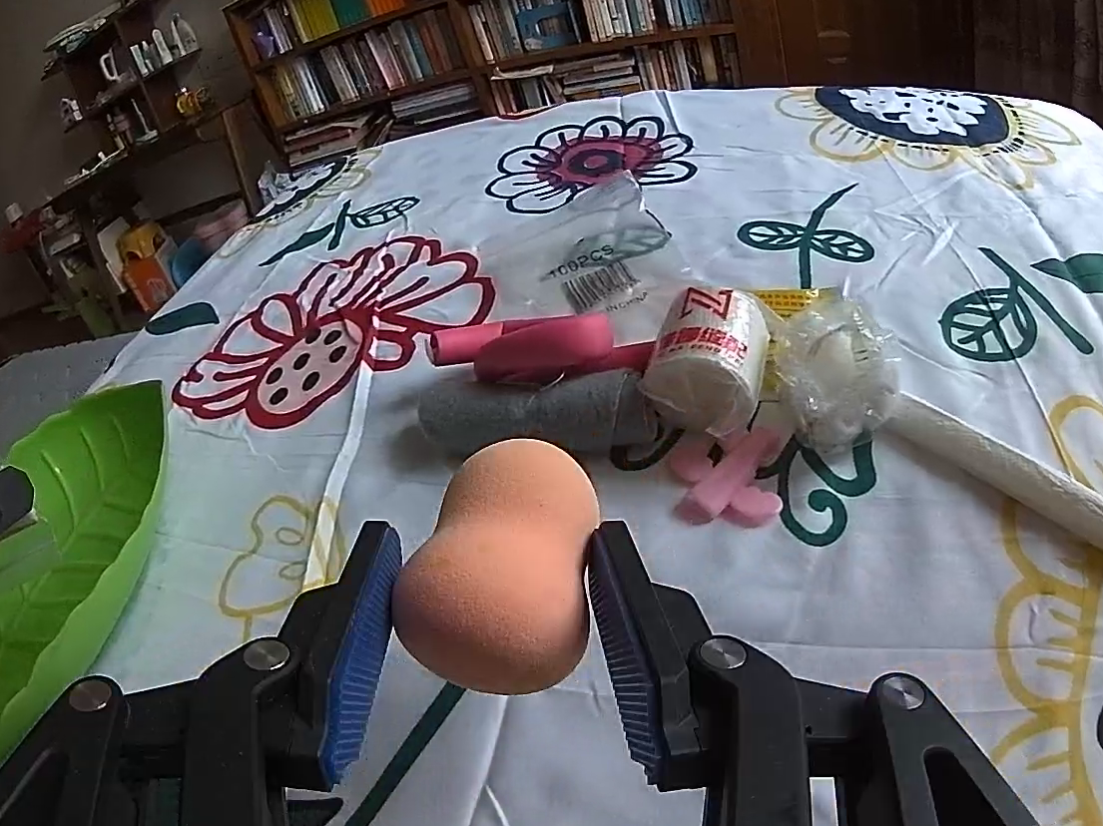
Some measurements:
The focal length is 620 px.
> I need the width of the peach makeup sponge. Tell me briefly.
The true width of the peach makeup sponge is 3.1cm.
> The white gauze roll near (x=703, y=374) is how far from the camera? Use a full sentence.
Measured from the camera, the white gauze roll near (x=703, y=374) is 18.3cm away.
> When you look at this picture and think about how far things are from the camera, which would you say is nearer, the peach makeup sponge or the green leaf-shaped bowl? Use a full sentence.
Comparing how far the peach makeup sponge and the green leaf-shaped bowl are from the camera, the nearer is the peach makeup sponge.
